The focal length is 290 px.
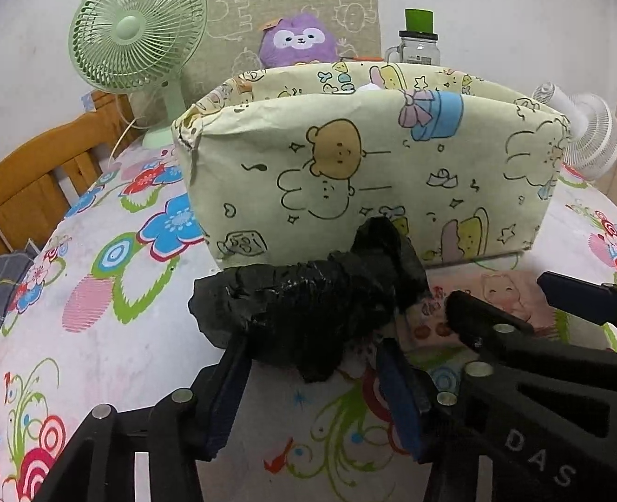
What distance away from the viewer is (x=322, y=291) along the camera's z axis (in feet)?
0.329

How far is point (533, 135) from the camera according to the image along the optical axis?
9.4 cm

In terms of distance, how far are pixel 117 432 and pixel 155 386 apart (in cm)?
7.1

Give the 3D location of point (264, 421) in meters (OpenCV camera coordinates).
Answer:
(-0.019, 0.071, 0.104)

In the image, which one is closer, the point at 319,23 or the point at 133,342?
the point at 133,342

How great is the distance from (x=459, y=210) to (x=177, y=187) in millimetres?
260

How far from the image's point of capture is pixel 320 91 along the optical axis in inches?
8.27

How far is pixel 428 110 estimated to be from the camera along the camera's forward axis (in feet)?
0.294

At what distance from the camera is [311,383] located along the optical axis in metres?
0.116

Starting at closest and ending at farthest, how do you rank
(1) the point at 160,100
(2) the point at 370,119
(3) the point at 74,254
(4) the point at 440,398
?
(4) the point at 440,398 → (2) the point at 370,119 → (3) the point at 74,254 → (1) the point at 160,100

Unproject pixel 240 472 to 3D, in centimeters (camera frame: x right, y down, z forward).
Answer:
(-2.8, 8.8, 8.7)

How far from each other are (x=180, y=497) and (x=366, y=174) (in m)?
0.115

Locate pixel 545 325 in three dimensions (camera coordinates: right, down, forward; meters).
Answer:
(0.128, 0.038, 0.111)

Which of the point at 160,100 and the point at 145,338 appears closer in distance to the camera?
the point at 145,338

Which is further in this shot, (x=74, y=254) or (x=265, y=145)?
(x=74, y=254)

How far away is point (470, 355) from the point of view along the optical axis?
0.372 feet

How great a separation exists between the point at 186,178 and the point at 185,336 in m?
0.086

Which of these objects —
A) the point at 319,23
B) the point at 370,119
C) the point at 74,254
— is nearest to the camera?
the point at 370,119

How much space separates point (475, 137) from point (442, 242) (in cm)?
5.8

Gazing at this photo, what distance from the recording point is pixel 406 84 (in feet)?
0.682

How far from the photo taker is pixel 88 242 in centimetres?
22.4

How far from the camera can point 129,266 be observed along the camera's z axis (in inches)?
7.42

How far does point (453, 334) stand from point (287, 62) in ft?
1.541
